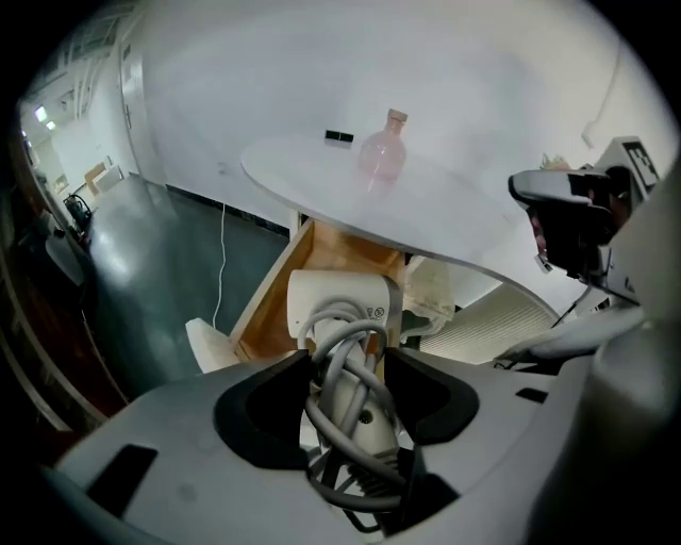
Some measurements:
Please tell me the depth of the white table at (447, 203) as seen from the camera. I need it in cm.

24.5 centimetres

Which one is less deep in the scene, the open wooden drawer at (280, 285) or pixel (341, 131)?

the open wooden drawer at (280, 285)

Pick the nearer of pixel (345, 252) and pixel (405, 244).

pixel (405, 244)

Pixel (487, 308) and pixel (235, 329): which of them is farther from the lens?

pixel (487, 308)

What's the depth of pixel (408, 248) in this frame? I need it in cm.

13.8 centimetres

